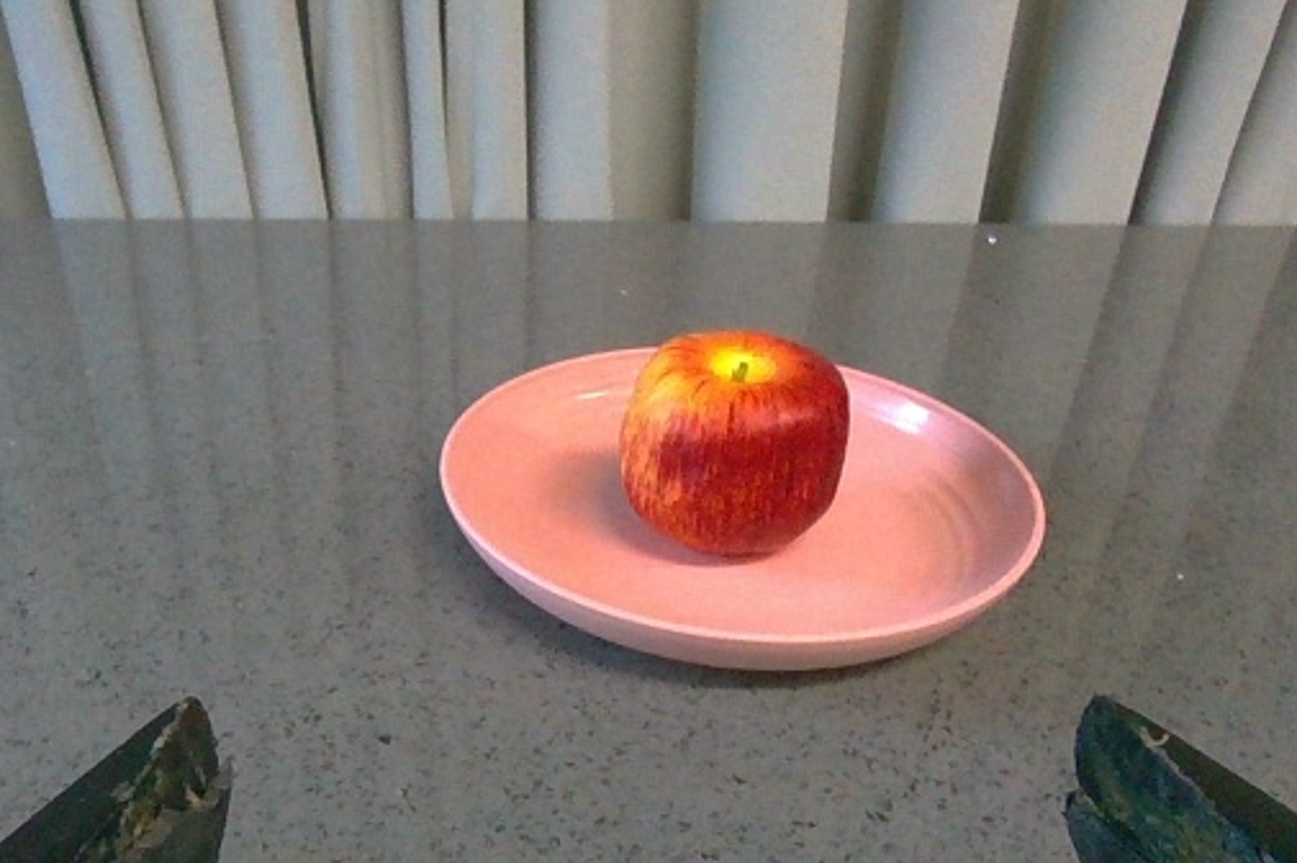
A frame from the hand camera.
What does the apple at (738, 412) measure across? roughly 6.7 centimeters
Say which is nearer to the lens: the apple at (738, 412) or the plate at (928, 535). the apple
